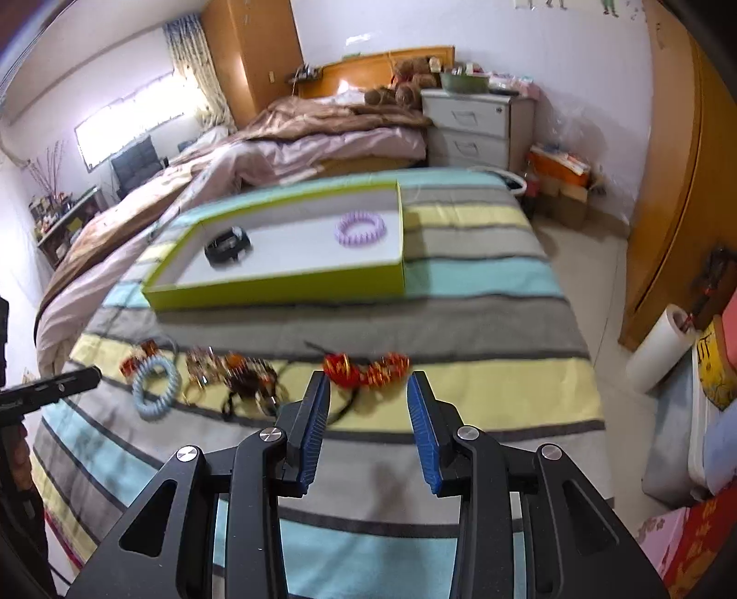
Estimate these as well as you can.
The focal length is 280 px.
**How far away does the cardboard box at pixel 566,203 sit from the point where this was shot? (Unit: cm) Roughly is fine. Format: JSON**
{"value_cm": 98}

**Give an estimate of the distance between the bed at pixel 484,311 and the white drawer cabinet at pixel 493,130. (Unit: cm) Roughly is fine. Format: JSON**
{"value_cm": 103}

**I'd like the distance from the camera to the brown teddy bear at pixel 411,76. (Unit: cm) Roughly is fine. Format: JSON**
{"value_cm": 104}

